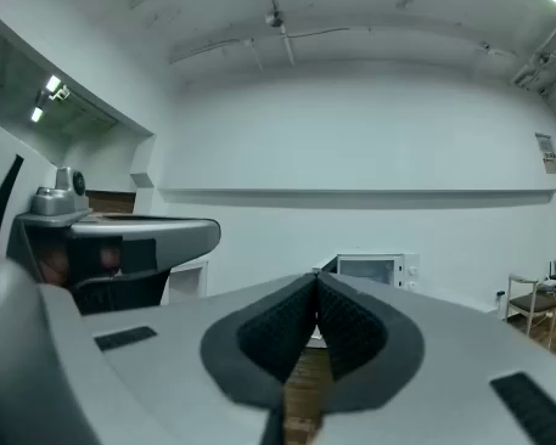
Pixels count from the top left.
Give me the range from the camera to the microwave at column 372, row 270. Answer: Maybe 80.6 cm.
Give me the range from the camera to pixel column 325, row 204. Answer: Maybe 149.2 cm.
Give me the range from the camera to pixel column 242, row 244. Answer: Maybe 171.3 cm.
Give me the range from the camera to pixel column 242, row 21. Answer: Maybe 118.3 cm.
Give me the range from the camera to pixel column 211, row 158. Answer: Maybe 173.5 cm.
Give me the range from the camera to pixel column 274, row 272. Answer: Maybe 160.5 cm.
